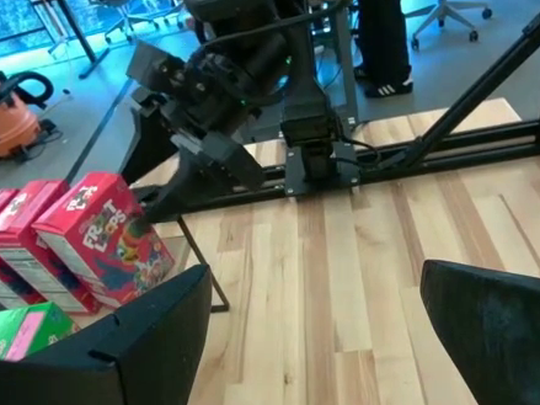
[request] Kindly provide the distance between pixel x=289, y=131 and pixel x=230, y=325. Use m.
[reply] ~0.295 m
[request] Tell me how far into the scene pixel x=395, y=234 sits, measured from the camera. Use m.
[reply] ~0.585 m
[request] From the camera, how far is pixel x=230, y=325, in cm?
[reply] ~53.5 cm
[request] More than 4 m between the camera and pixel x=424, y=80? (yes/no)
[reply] No
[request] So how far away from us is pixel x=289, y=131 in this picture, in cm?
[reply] ~60.6 cm
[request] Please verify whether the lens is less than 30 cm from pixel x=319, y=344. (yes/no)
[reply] No
